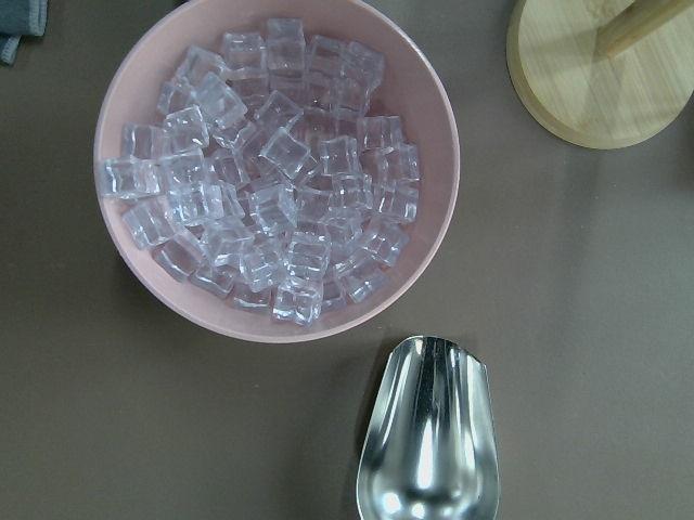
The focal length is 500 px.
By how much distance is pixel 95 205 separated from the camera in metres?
0.364

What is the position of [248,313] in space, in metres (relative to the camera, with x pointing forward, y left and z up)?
(0.305, 0.061, -0.034)

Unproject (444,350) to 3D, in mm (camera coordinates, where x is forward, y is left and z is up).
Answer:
(367, -70, -67)

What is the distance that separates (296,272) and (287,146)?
0.080 m

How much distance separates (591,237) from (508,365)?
0.118 meters

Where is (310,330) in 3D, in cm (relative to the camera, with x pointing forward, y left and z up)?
(28.1, 2.1, -4.1)

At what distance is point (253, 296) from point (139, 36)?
8.54 inches

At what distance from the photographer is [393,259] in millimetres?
300

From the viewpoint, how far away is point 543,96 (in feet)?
1.217

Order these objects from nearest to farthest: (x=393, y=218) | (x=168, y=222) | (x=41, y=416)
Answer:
(x=168, y=222) → (x=393, y=218) → (x=41, y=416)

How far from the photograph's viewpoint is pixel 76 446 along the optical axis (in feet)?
1.187

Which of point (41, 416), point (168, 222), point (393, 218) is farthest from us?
point (41, 416)

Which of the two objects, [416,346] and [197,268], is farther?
[416,346]

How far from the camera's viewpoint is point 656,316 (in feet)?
1.275

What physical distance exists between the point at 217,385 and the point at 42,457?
0.441 ft

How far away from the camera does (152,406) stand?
14.38 inches

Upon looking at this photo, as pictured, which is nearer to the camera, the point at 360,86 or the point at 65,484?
the point at 360,86

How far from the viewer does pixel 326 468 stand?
1.223ft

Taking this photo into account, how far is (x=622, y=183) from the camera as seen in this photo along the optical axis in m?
0.388

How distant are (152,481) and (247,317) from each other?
165mm

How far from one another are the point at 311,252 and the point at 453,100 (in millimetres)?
170

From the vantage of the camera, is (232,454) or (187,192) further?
(232,454)

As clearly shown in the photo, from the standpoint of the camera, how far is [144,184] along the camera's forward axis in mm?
280
